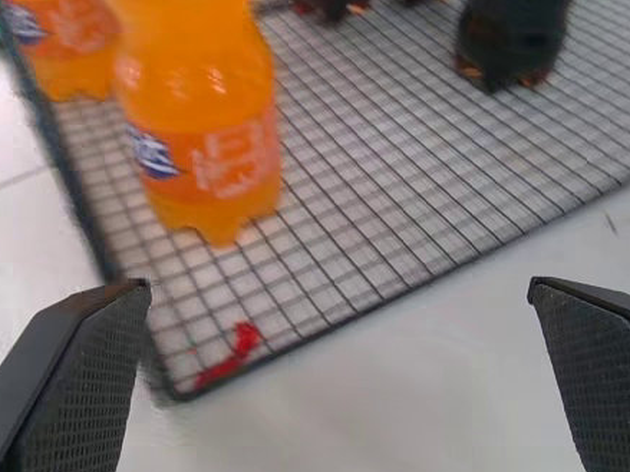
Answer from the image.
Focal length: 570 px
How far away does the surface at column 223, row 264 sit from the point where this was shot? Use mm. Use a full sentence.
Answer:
Relative to the camera, the surface at column 223, row 264 sits at a depth of 249 mm.
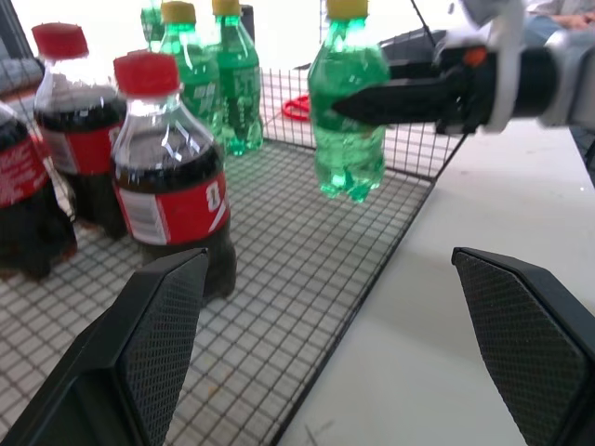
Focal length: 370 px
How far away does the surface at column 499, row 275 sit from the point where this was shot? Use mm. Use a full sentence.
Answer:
Relative to the camera, the surface at column 499, row 275 sits at a depth of 80 mm.
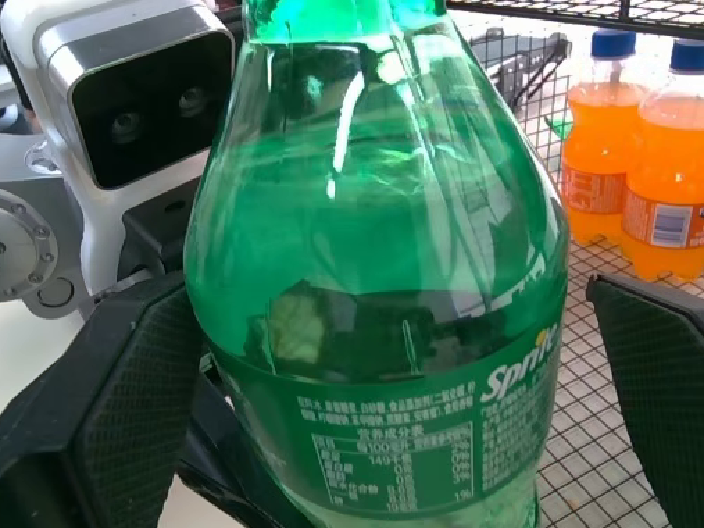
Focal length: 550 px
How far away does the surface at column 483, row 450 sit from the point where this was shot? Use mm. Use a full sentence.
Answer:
Relative to the camera, the surface at column 483, row 450 sits at a depth of 79 mm.
